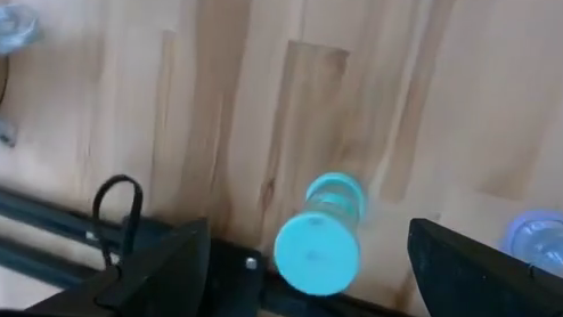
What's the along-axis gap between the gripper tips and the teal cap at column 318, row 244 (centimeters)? 6.4 centimeters along the approach axis.
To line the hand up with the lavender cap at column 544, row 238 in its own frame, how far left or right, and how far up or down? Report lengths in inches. The gripper should go 6.2 inches to the right and 2.4 inches down.
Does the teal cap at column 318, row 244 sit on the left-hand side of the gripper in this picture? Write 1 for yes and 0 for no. 0
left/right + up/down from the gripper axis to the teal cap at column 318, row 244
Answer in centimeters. To line the gripper up with the teal cap at column 318, row 244 in its own frame, it should move 1.2 centimeters to the right and 4.1 centimeters down.
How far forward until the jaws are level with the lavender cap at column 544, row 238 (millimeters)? The lavender cap at column 544, row 238: 103 millimeters.
